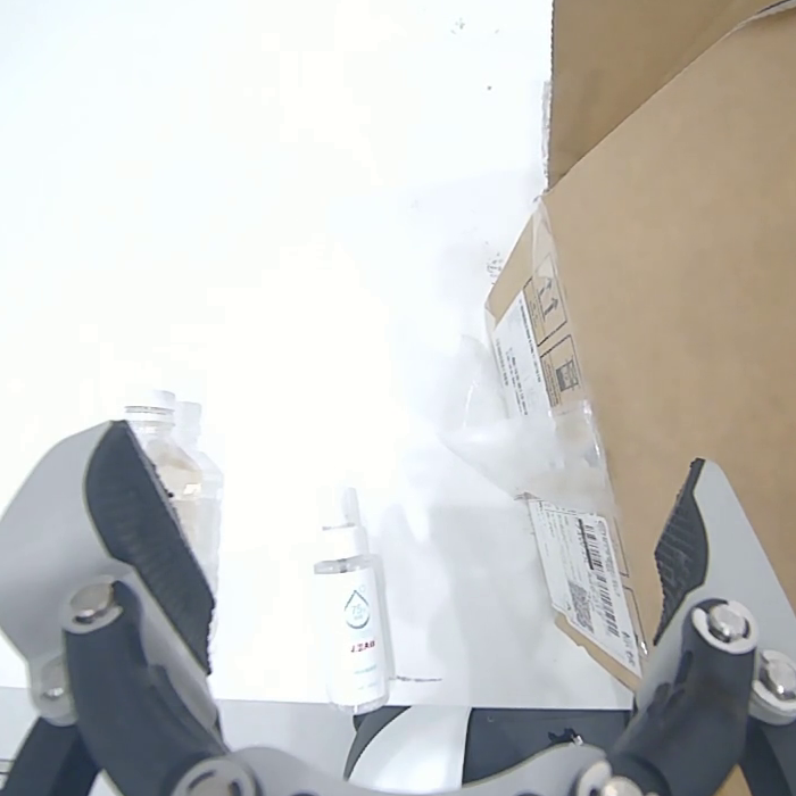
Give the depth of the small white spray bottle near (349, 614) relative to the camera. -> 33.6 cm
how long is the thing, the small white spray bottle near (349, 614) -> 14.0 cm
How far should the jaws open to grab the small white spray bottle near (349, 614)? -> 4.3 cm
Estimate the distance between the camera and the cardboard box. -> 17.3 cm
